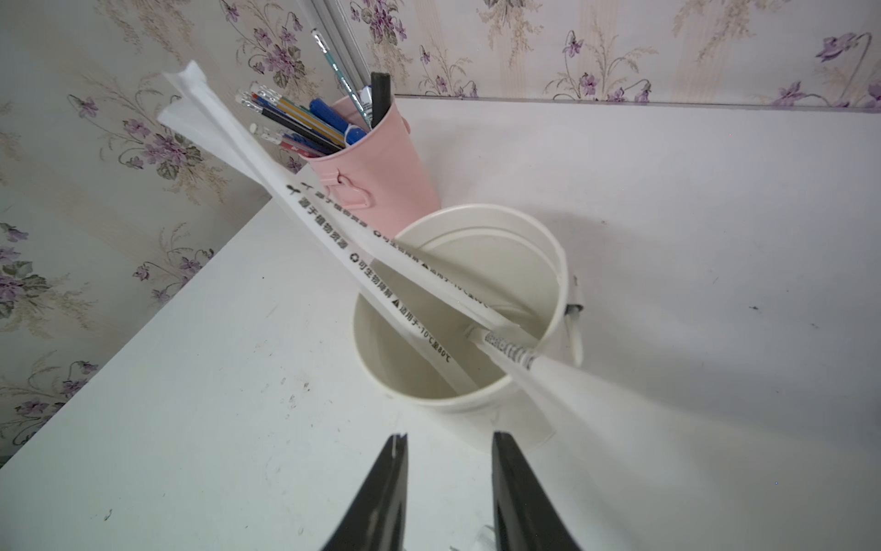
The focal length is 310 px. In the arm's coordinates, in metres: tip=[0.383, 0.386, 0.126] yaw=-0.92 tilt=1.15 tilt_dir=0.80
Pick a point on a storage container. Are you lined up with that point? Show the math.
Storage container: at (476, 411)
Spot straight below the gripper: (508, 490)
Error right in the picture ≈ 0.007 m, after correcting for the viewing angle (in raw pixels, the point is left of the landing spot)
Error up in the picture ≈ 0.014 m
Picture right, in the arm's axes = (cos(yaw), sin(yaw)) = (cos(-0.92), sin(-0.92)) = (0.606, -0.796)
Picture up, in the arm's axes = (-sin(yaw), cos(yaw)) = (0.796, 0.606)
Move = error right * picture right + error up * picture up = 0.007 * (0.606, -0.796) + 0.014 * (0.796, 0.606) = (0.015, 0.003) m
Goal = tip + move = (0.383, 0.386) + (0.015, 0.003) = (0.398, 0.389) m
Distance to move = sqrt(0.015^2 + 0.003^2) = 0.015 m
Lined up (within 0.02 m)? 0.015 < 0.02, so yes
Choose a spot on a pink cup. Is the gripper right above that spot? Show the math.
Pink cup: at (381, 180)
Spot straight below the gripper: (508, 490)
Error right in the picture ≈ -0.071 m
Error up in the picture ≈ 0.200 m
Picture right, in the arm's axes = (cos(yaw), sin(yaw)) = (cos(-0.92), sin(-0.92)) = (0.606, -0.796)
Picture up, in the arm's axes = (-sin(yaw), cos(yaw)) = (0.796, 0.606)
Move = error right * picture right + error up * picture up = -0.071 * (0.606, -0.796) + 0.200 * (0.796, 0.606) = (0.116, 0.178) m
Goal = tip + move = (0.383, 0.386) + (0.116, 0.178) = (0.499, 0.564) m
Distance to move = sqrt(0.116^2 + 0.178^2) = 0.212 m
Lined up (within 0.02 m)? 0.212 >= 0.02, so no
